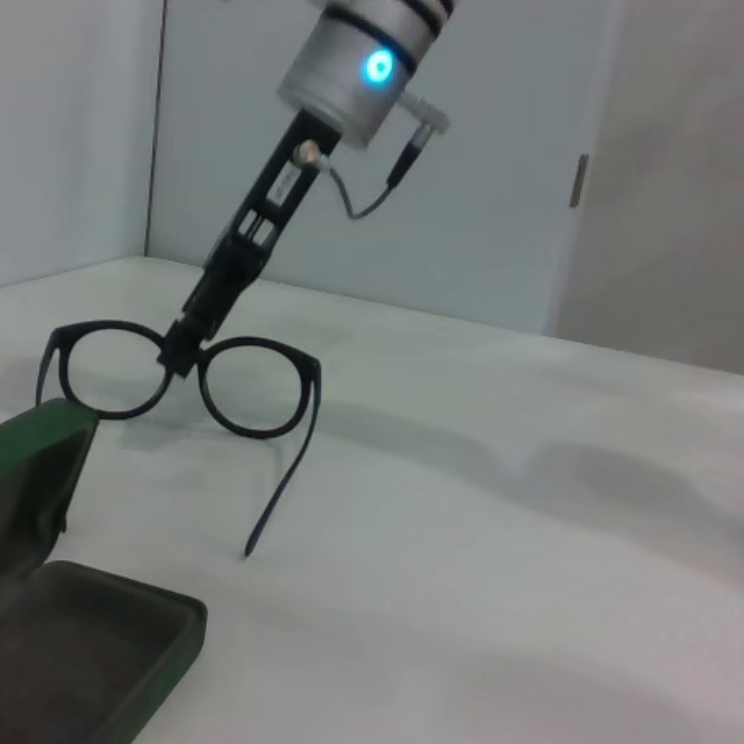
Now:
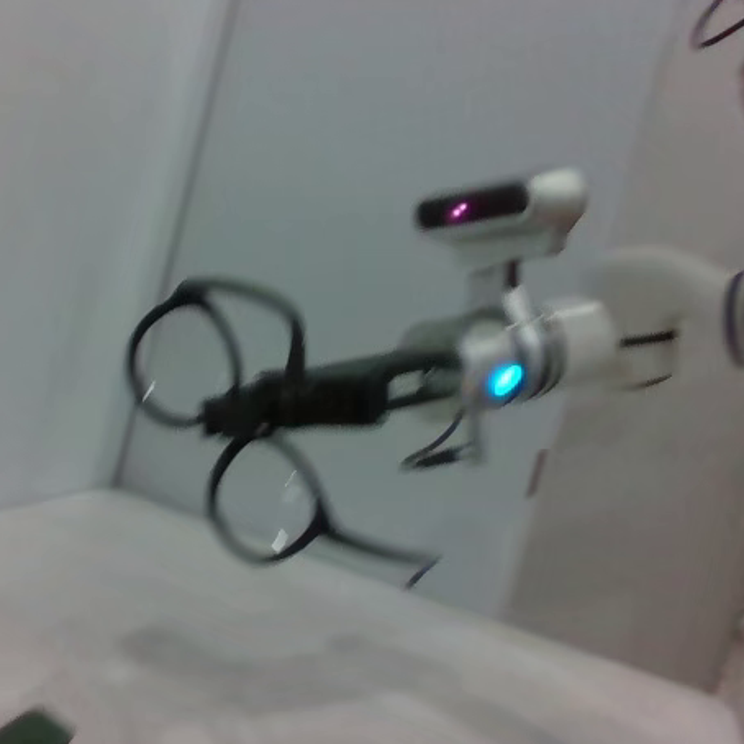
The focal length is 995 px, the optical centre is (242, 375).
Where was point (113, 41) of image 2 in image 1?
out of view
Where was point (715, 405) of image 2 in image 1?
out of view
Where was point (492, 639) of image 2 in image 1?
[538, 355]
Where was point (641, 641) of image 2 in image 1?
[701, 367]
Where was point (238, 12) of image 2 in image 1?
out of view
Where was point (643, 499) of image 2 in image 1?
[699, 222]
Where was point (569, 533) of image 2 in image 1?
[623, 267]
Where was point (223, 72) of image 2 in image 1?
out of view
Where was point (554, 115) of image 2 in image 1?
out of view
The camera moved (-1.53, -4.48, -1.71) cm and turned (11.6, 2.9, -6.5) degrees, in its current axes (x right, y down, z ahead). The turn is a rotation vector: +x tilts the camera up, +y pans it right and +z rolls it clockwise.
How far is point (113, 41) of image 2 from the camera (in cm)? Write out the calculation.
In image 1: out of view, so can't triangulate
Estimated depth ≈ 76.1 cm
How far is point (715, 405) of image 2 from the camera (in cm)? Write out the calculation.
In image 1: out of view, so can't triangulate
Estimated depth ≈ 185.4 cm
